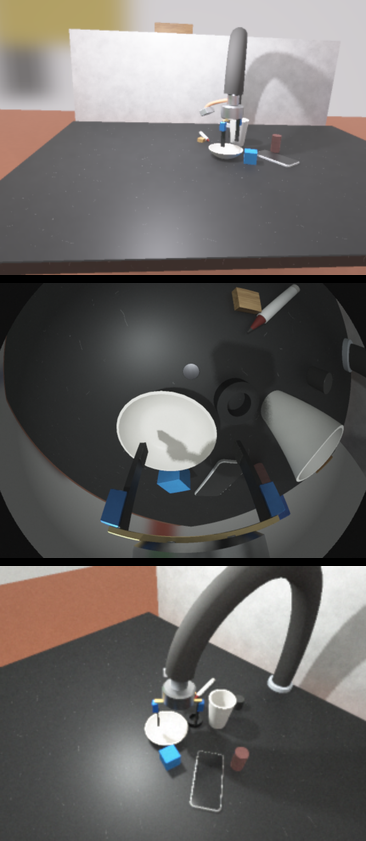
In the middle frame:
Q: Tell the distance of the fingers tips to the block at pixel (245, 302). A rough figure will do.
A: 7 inches
